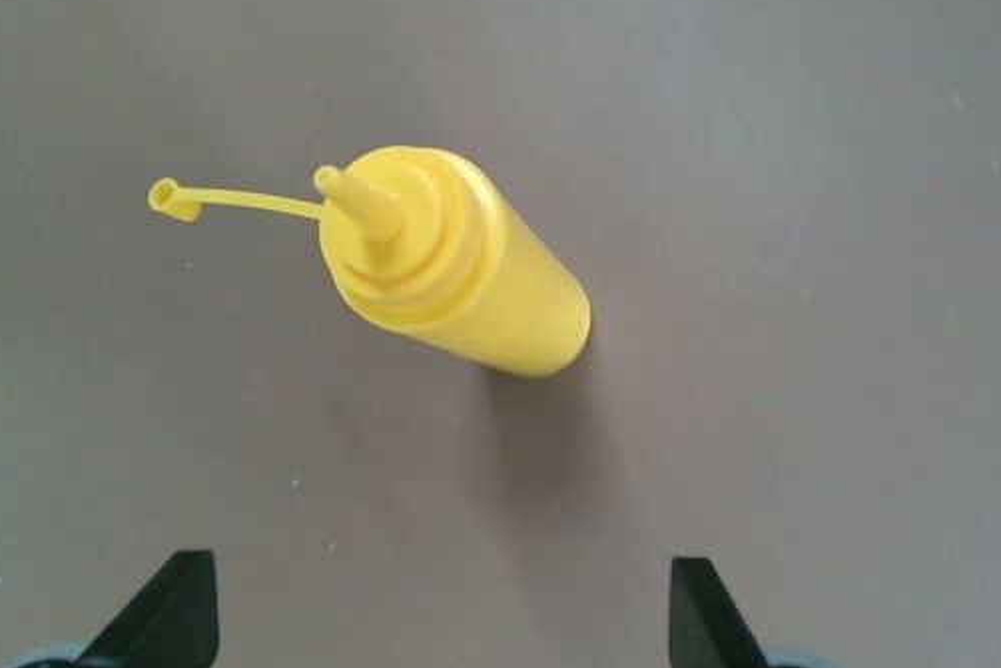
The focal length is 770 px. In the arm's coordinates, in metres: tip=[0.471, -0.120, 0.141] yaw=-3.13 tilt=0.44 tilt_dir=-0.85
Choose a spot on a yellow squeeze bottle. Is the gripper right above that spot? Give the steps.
Yellow squeeze bottle: pixel (427, 250)
Spot straight below the gripper: (579, 519)
Offset right in the image ~ -0.004 m
Offset up in the image ~ 0.070 m
Image right, in the arm's axes = (cos(yaw), sin(yaw)) = (cos(-3.13), sin(-3.13)) = (-1.000, -0.012)
Image up, in the arm's axes = (-sin(yaw), cos(yaw)) = (0.012, -1.000)
Move = offset right * image right + offset up * image up = -0.004 * (-1.000, -0.012) + 0.070 * (0.012, -1.000) = (0.005, -0.070) m
New position = tip + move = (0.471, -0.120) + (0.005, -0.070) = (0.476, -0.190) m
Length of the move = sqrt(0.005**2 + (-0.070)**2) = 0.070 m
Lined up (within 0.02 m)? 0.070 >= 0.02, so no
